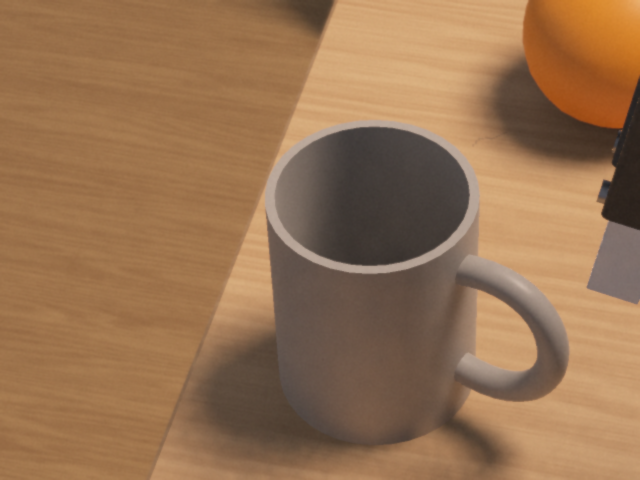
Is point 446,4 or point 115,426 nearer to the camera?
point 446,4

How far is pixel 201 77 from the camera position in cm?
215.7

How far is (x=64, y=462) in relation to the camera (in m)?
1.817

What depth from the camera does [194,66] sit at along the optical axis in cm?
217.0

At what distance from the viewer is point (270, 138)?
209.0 centimetres

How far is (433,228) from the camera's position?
67.1 centimetres

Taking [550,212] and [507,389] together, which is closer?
[507,389]

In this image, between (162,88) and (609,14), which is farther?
(162,88)

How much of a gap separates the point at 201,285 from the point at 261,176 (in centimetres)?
15.5

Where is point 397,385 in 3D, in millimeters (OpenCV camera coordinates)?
(24, 46, 644)

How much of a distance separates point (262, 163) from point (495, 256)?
1.354 meters

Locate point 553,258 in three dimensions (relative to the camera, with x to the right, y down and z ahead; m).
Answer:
(0.082, 0.007, 0.718)

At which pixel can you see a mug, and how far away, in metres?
[397,318], 0.620 metres

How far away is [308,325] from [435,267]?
0.048m

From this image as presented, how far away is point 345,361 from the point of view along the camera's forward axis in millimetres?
636

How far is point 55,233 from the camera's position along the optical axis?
201.0cm

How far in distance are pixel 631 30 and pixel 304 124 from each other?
0.131 meters

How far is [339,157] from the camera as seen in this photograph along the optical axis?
0.655 m
